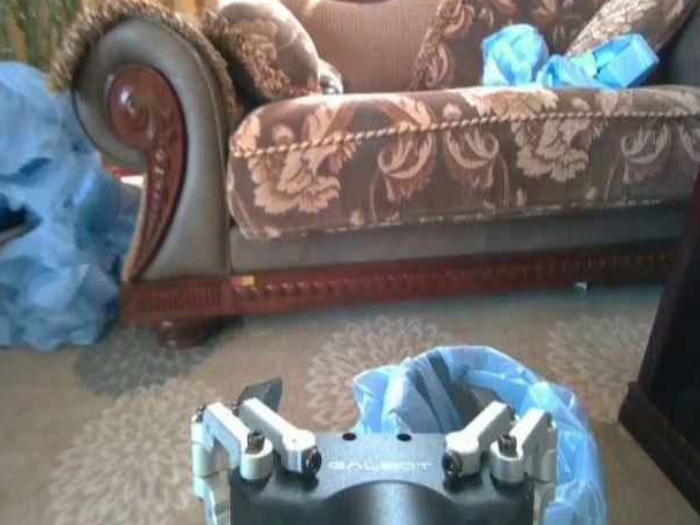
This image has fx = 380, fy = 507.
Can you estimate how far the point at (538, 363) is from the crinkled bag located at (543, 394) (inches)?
~21.7 in
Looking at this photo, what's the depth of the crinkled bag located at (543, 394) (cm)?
It's 44.6 cm away.
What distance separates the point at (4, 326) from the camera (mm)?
Looks like 993 mm.
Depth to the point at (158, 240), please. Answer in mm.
Its depth is about 886 mm.
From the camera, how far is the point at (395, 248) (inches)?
About 38.7 in.
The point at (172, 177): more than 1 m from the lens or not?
No.
